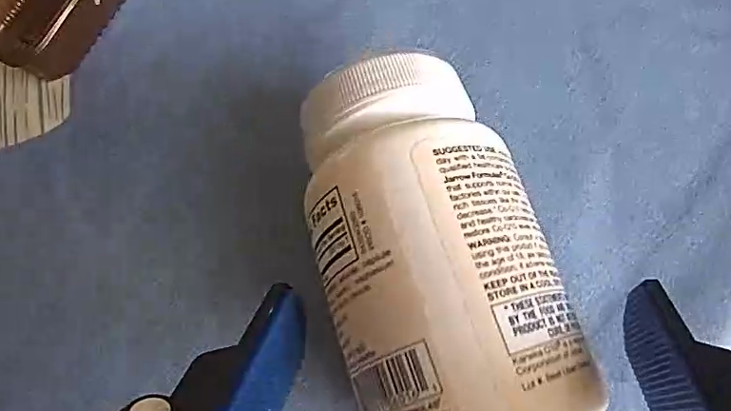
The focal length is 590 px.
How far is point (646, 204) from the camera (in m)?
0.149
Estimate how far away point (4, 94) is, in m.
0.173
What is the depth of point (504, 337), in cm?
9.3
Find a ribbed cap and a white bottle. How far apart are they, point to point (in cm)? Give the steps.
Ribbed cap: pixel (389, 86), depth ≈ 11.9 cm
White bottle: pixel (448, 274), depth ≈ 9.7 cm
Offset across the image ≈ 3.6 cm
Depth offset = 11.9 − 9.7 = 2.2 cm
Total distance = √(offset across the image² + depth offset²) = √(3.6² + 2.2²) = 4.2 cm
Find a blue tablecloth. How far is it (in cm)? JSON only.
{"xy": [651, 143], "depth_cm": 15.7}
